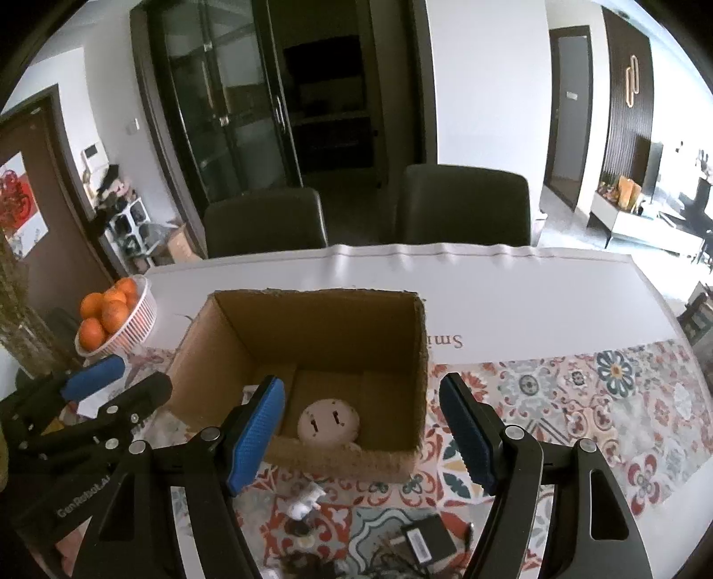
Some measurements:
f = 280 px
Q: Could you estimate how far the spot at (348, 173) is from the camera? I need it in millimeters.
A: about 2697 millimeters
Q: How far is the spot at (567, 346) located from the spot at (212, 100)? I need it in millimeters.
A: about 1800 millimeters
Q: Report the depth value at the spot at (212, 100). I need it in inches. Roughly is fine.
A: about 41 inches
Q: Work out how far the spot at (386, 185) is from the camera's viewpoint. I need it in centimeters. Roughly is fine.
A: about 150 centimeters
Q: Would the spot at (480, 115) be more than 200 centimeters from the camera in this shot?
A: no
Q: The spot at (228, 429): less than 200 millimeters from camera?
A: yes
